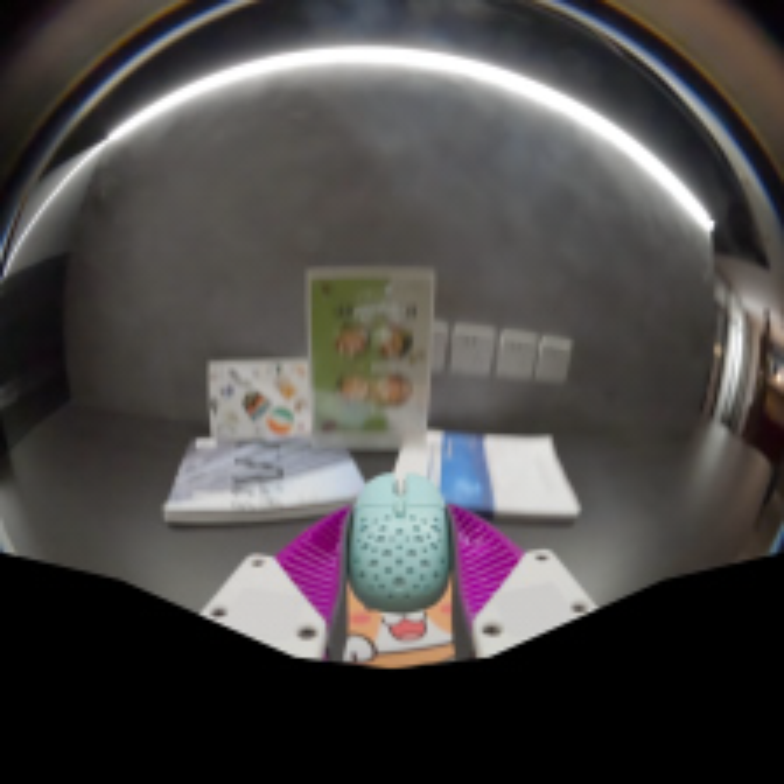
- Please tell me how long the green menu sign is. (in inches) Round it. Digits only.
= 12
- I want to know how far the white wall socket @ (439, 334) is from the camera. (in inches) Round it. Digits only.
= 23
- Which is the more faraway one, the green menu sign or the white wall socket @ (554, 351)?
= white wall socket
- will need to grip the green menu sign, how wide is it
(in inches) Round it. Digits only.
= 8
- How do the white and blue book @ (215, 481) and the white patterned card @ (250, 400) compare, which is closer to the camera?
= white and blue book
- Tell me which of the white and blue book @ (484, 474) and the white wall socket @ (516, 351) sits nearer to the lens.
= white and blue book
